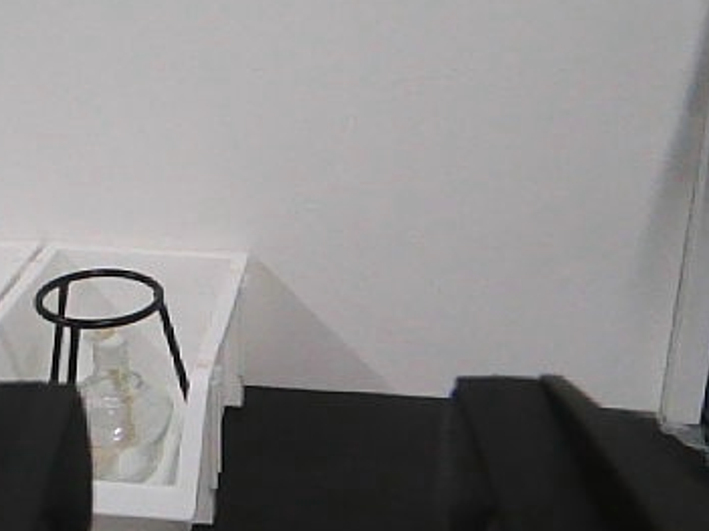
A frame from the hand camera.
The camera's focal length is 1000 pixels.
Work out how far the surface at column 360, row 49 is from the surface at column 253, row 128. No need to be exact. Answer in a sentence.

The surface at column 360, row 49 and the surface at column 253, row 128 sit about 4 inches from each other.

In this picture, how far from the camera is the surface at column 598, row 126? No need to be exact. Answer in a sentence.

In camera coordinates, the surface at column 598, row 126 has a depth of 28 inches.

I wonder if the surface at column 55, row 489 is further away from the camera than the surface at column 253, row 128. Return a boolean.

False

